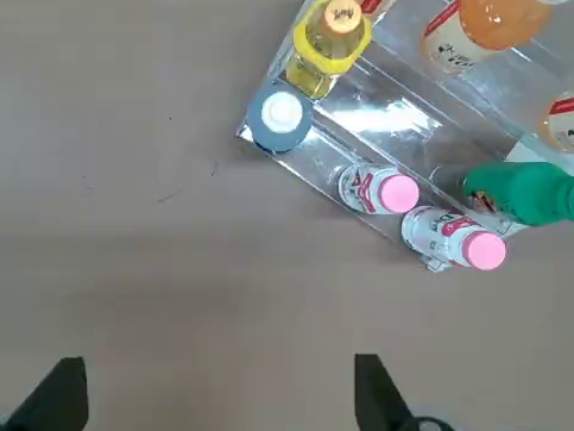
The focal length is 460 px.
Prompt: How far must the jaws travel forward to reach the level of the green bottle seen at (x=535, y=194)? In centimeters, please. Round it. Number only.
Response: 28

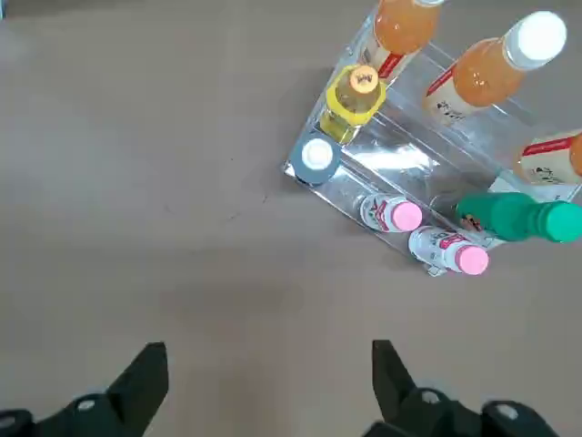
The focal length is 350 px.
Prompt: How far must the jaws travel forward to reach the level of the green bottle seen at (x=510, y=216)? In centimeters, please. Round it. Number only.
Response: 28

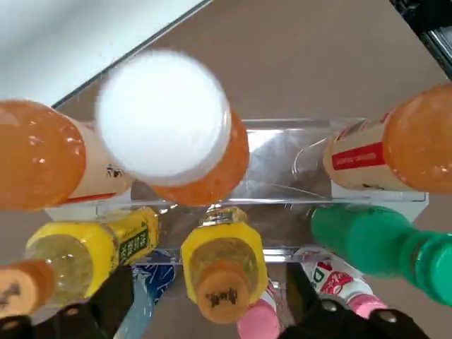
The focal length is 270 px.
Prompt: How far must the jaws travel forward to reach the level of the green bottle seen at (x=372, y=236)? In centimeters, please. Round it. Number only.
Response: 7

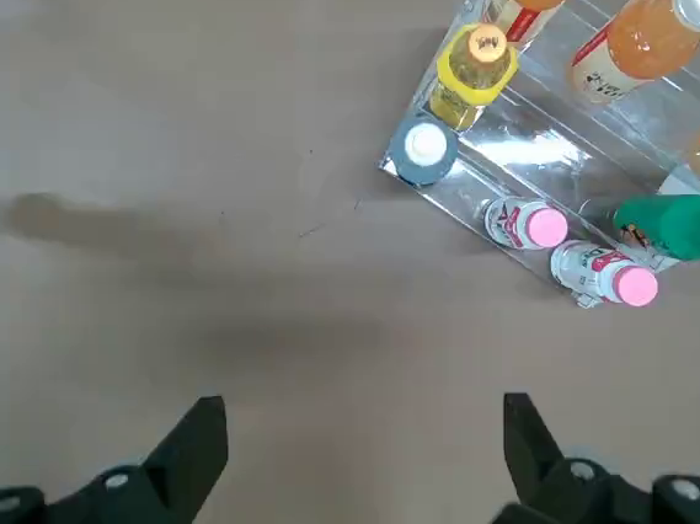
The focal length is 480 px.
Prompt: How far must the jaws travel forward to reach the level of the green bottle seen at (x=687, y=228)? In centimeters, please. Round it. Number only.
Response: 29

